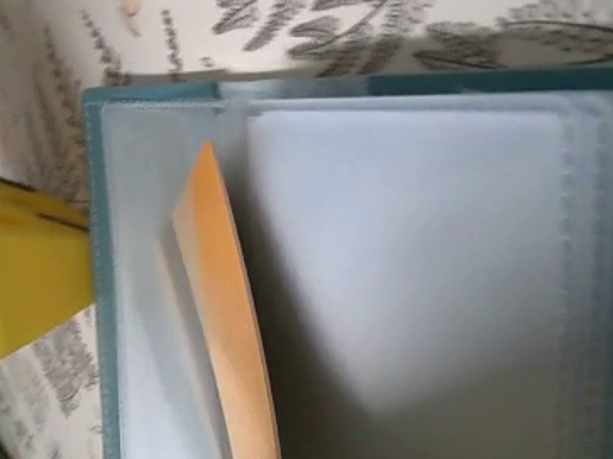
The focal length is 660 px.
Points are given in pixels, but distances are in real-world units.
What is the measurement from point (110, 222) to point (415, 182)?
98mm

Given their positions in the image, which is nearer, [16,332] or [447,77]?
[447,77]

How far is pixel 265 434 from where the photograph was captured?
0.338ft

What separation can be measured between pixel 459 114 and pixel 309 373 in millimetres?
53

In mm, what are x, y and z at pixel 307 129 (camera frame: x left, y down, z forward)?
(0, -16, 106)

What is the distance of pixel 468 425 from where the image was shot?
89mm

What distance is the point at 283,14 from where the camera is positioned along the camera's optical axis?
0.109 metres

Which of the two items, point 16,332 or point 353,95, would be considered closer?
point 353,95

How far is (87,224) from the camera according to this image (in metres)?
0.180

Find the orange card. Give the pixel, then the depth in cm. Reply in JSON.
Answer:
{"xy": [224, 302], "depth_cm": 11.7}

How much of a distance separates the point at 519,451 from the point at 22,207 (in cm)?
14.3

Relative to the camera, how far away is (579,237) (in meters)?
0.074

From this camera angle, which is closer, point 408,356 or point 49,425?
point 408,356

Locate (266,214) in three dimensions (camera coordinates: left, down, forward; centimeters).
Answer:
(0.7, -0.3, 11.6)

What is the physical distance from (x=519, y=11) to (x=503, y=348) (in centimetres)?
4.0

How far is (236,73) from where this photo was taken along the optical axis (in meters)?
0.122

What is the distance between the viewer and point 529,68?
7.7 centimetres

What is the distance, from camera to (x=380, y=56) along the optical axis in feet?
0.309
